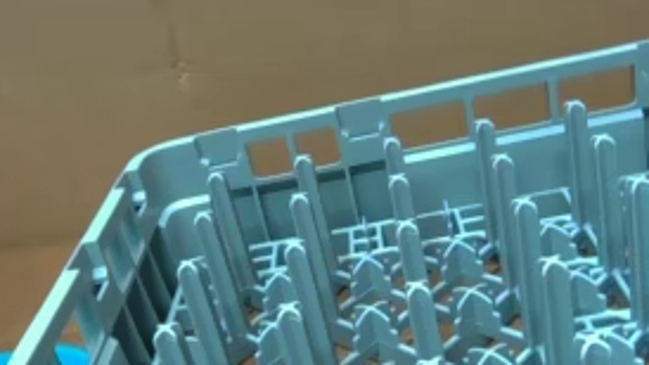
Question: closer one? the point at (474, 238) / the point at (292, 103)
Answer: When the point at (474, 238) and the point at (292, 103) are compared by distance to the camera, the closer is the point at (474, 238).

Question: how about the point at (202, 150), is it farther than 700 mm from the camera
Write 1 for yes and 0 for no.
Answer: 0

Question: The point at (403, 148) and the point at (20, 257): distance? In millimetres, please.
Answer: Going straight from the point at (403, 148) to the point at (20, 257) covers 351 mm.

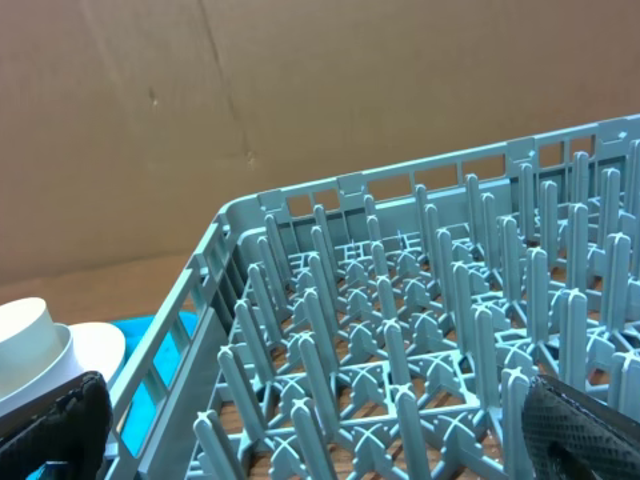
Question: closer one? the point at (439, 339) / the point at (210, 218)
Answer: When the point at (439, 339) and the point at (210, 218) are compared by distance to the camera, the closer is the point at (439, 339).

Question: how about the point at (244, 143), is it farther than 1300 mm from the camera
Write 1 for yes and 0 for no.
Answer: 0

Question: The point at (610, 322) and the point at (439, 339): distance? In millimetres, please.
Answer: Going straight from the point at (610, 322) to the point at (439, 339) covers 124 mm.

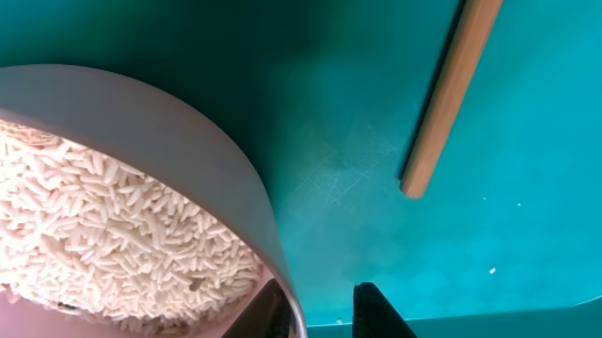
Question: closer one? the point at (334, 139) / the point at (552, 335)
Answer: When the point at (334, 139) and the point at (552, 335) are compared by distance to the camera, the closer is the point at (334, 139).

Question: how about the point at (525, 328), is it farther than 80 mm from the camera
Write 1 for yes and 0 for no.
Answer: 1

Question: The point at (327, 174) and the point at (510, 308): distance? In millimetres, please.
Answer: Going straight from the point at (327, 174) to the point at (510, 308) covers 106 mm.

